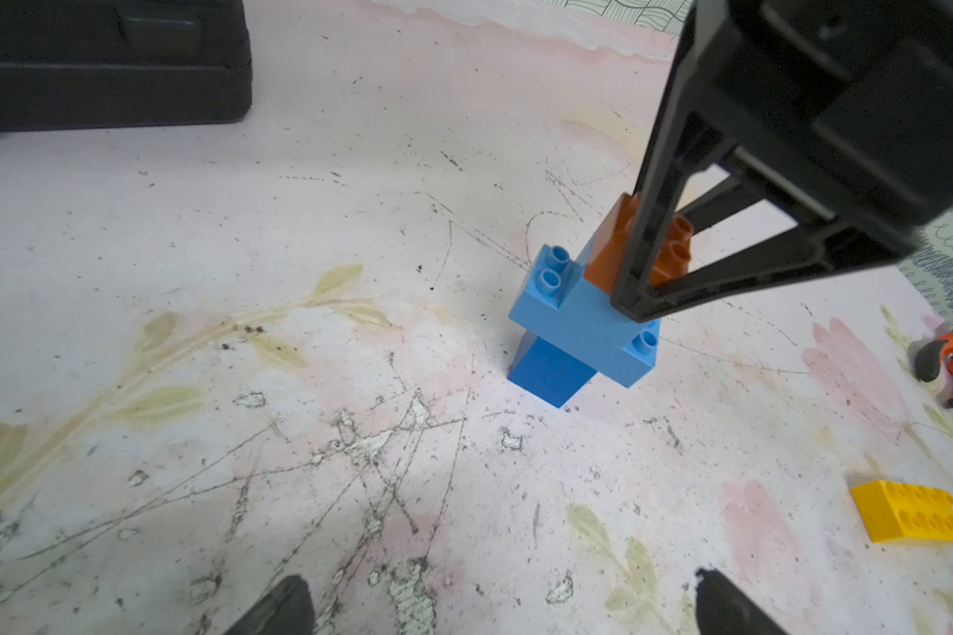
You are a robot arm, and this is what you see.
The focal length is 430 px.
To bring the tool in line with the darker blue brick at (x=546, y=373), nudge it right.
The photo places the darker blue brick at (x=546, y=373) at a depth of 208 millimetres.
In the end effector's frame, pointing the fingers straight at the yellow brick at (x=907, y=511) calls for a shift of 244 millimetres to the right and 106 millimetres down.
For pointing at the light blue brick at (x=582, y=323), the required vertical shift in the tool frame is up.
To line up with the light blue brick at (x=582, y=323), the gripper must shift right.
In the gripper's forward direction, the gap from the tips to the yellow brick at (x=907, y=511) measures 127 millimetres.
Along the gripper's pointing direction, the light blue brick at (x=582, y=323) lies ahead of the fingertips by 101 millimetres.
